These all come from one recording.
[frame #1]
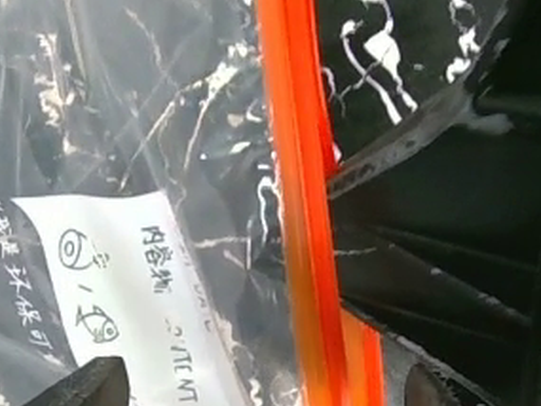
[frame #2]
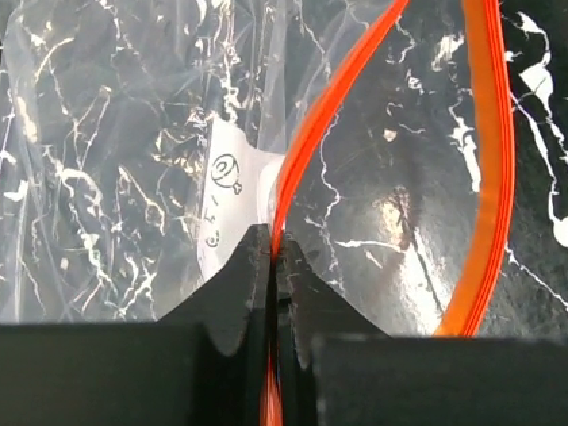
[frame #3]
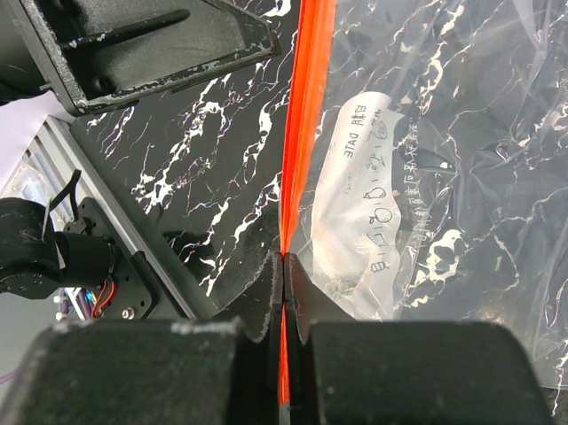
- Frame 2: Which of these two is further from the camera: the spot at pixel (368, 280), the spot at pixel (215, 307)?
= spot at pixel (368, 280)
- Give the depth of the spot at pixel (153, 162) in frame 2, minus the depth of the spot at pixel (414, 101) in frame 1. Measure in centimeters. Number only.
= -7.6
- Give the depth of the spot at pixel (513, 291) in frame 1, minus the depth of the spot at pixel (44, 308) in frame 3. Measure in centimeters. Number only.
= -33.7
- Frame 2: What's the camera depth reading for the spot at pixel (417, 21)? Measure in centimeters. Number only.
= 26.8
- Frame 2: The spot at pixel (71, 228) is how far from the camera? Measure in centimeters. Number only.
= 28.8
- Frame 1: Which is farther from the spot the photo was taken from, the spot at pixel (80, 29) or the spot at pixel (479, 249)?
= spot at pixel (80, 29)
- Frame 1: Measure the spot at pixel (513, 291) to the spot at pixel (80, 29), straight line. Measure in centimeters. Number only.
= 27.1
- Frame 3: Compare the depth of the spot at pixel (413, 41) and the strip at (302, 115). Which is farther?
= spot at pixel (413, 41)
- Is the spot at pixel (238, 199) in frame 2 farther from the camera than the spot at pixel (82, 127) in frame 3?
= No
